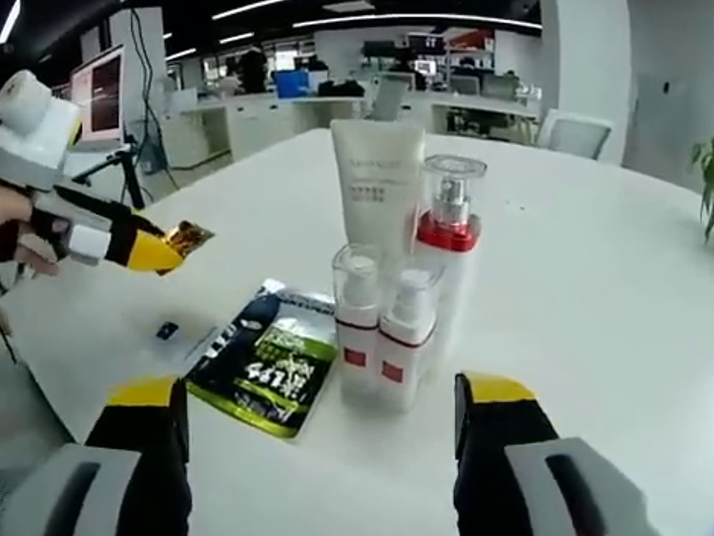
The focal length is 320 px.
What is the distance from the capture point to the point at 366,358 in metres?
0.206

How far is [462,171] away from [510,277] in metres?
0.233

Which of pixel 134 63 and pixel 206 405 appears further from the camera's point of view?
pixel 134 63

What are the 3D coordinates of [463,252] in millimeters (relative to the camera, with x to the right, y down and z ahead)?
(65, -9, 189)

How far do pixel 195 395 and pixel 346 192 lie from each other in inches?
8.04

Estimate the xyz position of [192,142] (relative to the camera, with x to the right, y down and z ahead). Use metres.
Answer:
(-1.935, -1.475, 3.254)

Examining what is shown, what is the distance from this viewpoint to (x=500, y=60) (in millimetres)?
4490

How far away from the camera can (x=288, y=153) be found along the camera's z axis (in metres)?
0.872

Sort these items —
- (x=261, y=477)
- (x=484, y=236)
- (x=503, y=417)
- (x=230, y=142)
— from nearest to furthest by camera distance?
(x=503, y=417) < (x=261, y=477) < (x=484, y=236) < (x=230, y=142)

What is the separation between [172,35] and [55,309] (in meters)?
5.998

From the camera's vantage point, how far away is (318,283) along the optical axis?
14.24 inches

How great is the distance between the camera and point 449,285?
0.666 feet

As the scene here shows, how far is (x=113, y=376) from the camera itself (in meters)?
0.233

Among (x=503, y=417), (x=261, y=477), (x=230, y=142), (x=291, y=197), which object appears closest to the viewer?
(x=503, y=417)

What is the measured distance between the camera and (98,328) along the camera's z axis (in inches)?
11.19

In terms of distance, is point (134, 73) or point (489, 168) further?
point (134, 73)

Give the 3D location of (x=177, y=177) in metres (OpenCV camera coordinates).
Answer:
(-2.013, -0.999, 3.121)

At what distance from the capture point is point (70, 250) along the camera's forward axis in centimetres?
15.7

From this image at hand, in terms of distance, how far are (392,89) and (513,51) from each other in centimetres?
438.6

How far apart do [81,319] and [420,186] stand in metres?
0.413

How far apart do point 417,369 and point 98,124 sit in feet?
2.737

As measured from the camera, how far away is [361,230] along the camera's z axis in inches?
8.71

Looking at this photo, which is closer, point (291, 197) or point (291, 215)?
point (291, 215)
